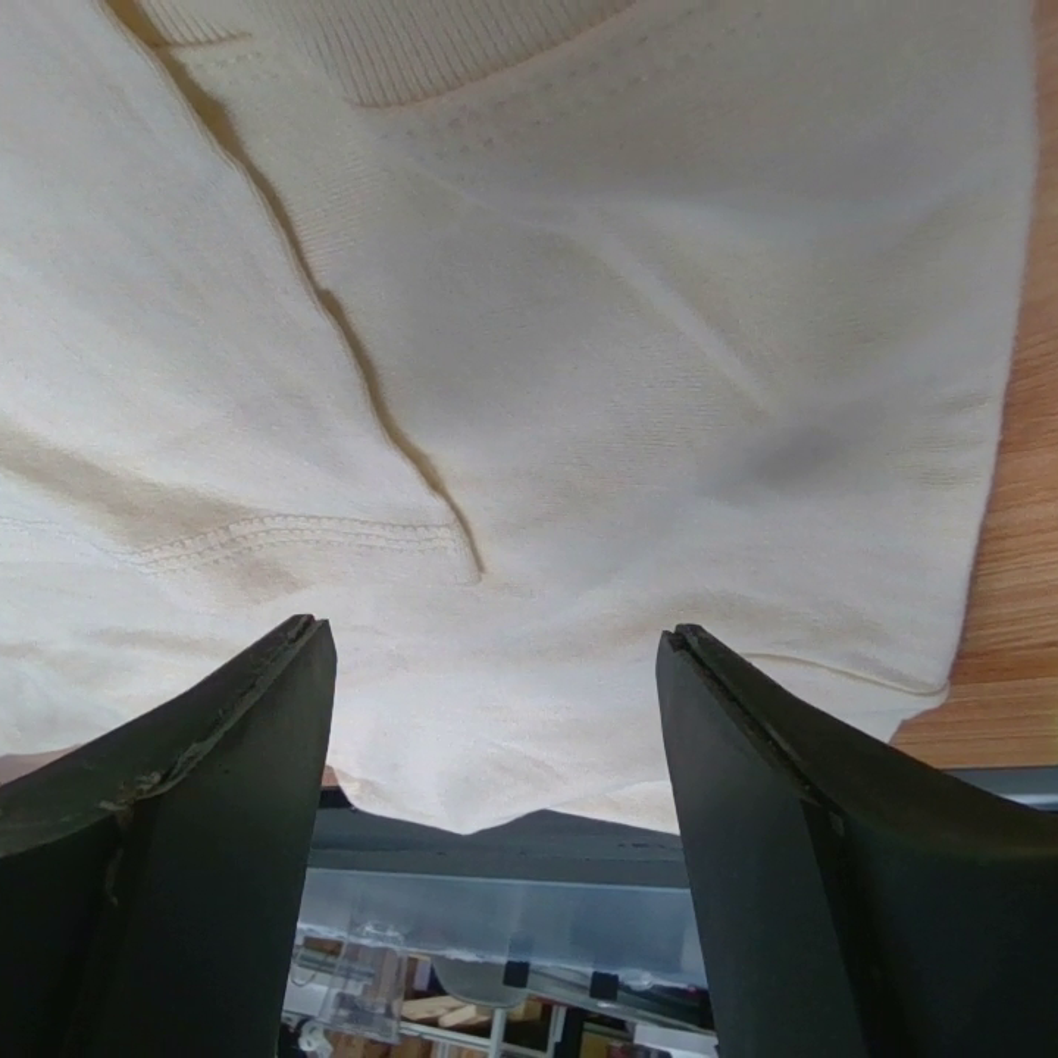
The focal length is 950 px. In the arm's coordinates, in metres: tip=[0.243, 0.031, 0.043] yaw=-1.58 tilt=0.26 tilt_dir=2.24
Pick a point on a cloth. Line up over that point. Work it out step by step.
Cloth: pixel (478, 350)
Going straight down, the gripper lands at: (528, 469)
Gap right in the image ≈ -0.008 m
Gap up in the image ≈ 0.030 m
Image right, in the arm's axes = (cos(yaw), sin(yaw)) = (cos(-1.58), sin(-1.58)) = (-0.009, -1.000)
Image up, in the arm's axes = (-sin(yaw), cos(yaw)) = (1.000, -0.009)
Move = gap right * image right + gap up * image up = -0.008 * (-0.009, -1.000) + 0.030 * (1.000, -0.009) = (0.030, 0.008) m
New position = tip + move = (0.243, 0.031) + (0.030, 0.008) = (0.273, 0.039) m
Distance to move = sqrt(0.030^2 + 0.008^2) = 0.031 m
Already lined up (within 0.02 m)? 0.031 >= 0.02, so no
